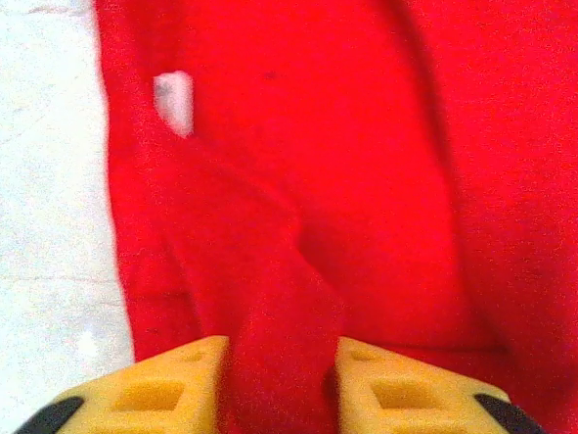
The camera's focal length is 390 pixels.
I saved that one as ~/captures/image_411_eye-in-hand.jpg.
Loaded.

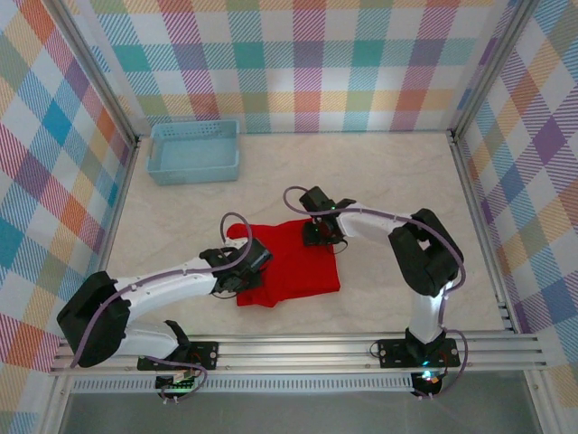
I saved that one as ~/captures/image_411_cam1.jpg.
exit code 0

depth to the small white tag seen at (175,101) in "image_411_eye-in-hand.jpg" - 11.3 centimetres
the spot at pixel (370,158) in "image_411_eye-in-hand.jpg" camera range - 12.0 centimetres
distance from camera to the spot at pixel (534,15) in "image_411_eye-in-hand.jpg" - 11.8 centimetres
